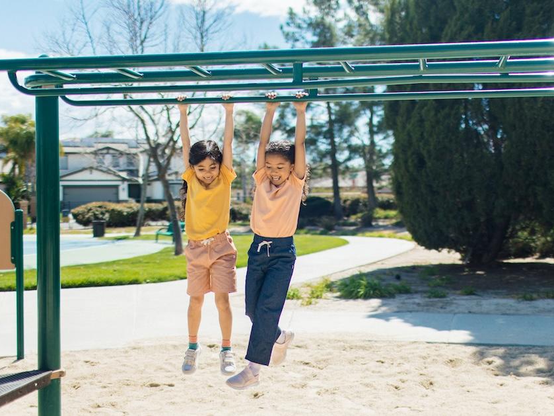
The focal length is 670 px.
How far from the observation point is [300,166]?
3.80 metres

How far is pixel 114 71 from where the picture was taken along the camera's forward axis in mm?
3581

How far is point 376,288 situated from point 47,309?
636cm

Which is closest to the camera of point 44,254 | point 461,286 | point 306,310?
point 44,254

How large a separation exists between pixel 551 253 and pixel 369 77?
11.2 meters

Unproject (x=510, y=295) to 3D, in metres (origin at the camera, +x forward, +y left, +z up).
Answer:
(9.45, -3.33, -1.24)

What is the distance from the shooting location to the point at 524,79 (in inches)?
146

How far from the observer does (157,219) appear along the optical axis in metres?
33.0

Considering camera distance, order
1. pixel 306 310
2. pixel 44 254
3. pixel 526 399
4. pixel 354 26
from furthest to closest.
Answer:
pixel 354 26 > pixel 306 310 > pixel 526 399 > pixel 44 254

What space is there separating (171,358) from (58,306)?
8.24ft

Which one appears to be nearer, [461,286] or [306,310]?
[306,310]

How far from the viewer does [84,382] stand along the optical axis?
5493mm

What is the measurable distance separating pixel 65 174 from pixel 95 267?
33.5 metres

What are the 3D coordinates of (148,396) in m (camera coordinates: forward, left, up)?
(5.12, 0.97, -1.42)

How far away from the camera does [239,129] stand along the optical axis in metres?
24.5

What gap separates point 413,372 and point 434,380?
25 centimetres

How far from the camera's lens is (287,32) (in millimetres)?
31494

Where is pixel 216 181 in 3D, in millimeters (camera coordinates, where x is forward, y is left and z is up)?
(3924, 348, 153)

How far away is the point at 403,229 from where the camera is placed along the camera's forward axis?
86.9 ft

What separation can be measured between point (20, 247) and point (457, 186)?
7.31 meters

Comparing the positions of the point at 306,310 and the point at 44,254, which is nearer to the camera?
the point at 44,254

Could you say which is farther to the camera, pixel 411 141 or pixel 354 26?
pixel 354 26

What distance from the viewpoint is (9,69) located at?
3.27 meters
